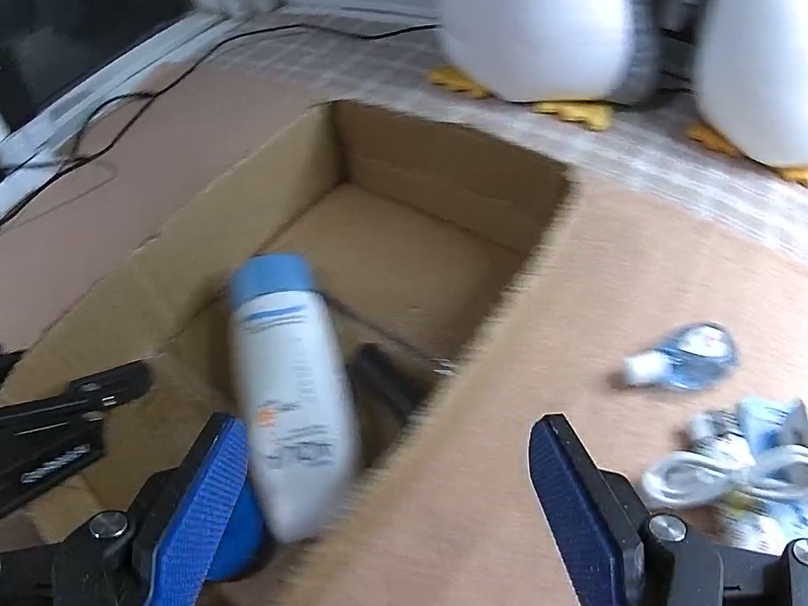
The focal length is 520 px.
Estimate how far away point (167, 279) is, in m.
0.26
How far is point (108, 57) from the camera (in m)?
0.54
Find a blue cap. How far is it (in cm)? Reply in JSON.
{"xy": [278, 273], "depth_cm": 25.9}
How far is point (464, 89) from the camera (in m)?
0.40
